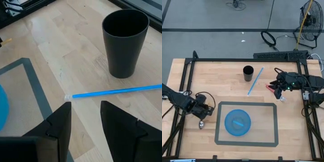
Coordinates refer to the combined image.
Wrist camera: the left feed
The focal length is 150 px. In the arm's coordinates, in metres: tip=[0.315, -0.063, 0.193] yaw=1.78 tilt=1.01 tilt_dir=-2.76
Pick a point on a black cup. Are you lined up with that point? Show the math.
Black cup: pixel (124, 40)
Where the gripper would land, going straight down: (106, 153)
Gap right in the picture: about 0.058 m
Gap up in the picture: about 0.142 m
Picture right, in the arm's axes = (cos(yaw), sin(yaw)) = (cos(1.78), sin(1.78)) = (-0.208, 0.978)
Picture up, in the arm's axes = (-sin(yaw), cos(yaw)) = (-0.978, -0.208)
Move = gap right * picture right + gap up * picture up = 0.058 * (-0.208, 0.978) + 0.142 * (-0.978, -0.208) = (-0.151, 0.027) m
Target = tip + move = (0.315, -0.063) + (-0.151, 0.027) = (0.164, -0.036) m
Length of the move = sqrt((-0.151)^2 + 0.027^2) = 0.153 m
Lined up (within 0.02 m)? 0.153 >= 0.02, so no
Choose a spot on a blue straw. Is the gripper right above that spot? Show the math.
Blue straw: pixel (136, 90)
Where the gripper would land, going straight down: (106, 153)
Gap right in the picture: about 0.080 m
Gap up in the picture: about 0.120 m
Picture right, in the arm's axes = (cos(yaw), sin(yaw)) = (cos(1.78), sin(1.78)) = (-0.208, 0.978)
Picture up, in the arm's axes = (-sin(yaw), cos(yaw)) = (-0.978, -0.208)
Move = gap right * picture right + gap up * picture up = 0.080 * (-0.208, 0.978) + 0.120 * (-0.978, -0.208) = (-0.134, 0.053) m
Target = tip + move = (0.315, -0.063) + (-0.134, 0.053) = (0.181, -0.010) m
Length of the move = sqrt((-0.134)^2 + 0.053^2) = 0.144 m
Lined up (within 0.02 m)? 0.144 >= 0.02, so no
